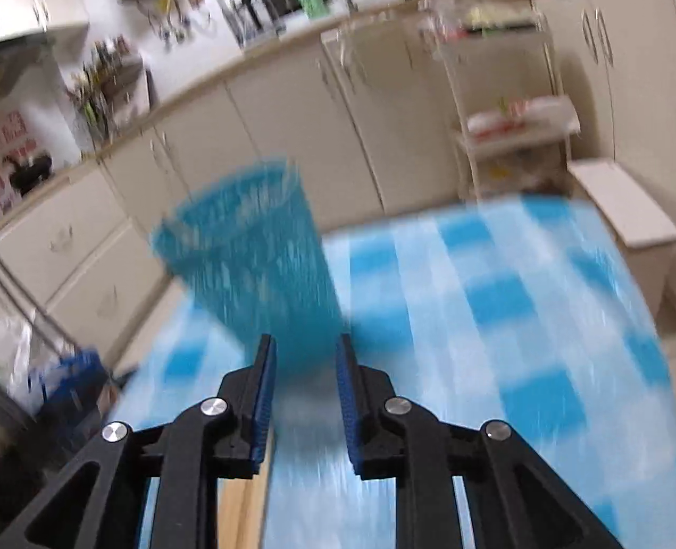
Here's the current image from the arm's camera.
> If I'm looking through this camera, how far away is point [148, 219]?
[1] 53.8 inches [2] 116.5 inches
[1] 53.8 inches
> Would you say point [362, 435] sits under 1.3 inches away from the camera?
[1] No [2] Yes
[1] No
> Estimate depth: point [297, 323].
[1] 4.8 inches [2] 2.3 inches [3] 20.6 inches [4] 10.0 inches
[4] 10.0 inches
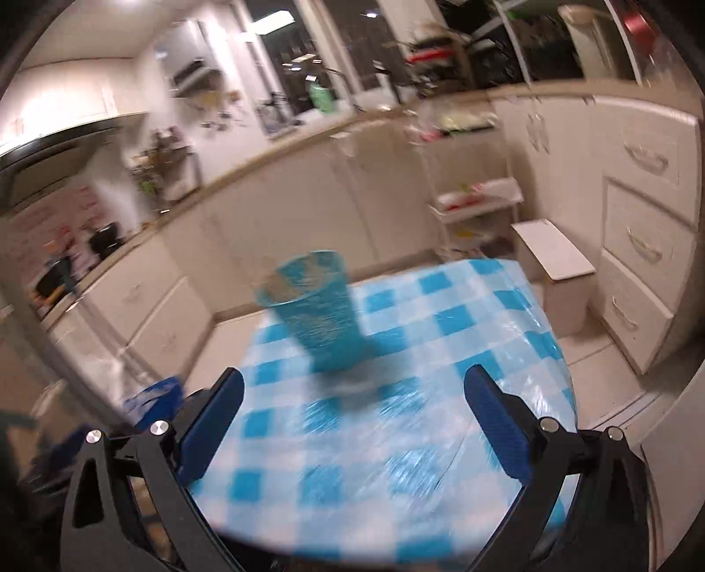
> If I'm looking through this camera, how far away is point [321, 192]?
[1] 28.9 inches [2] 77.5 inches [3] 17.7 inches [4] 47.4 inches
[4] 47.4 inches
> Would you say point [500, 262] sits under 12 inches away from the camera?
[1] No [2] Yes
[1] No
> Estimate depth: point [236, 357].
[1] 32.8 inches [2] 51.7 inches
[2] 51.7 inches
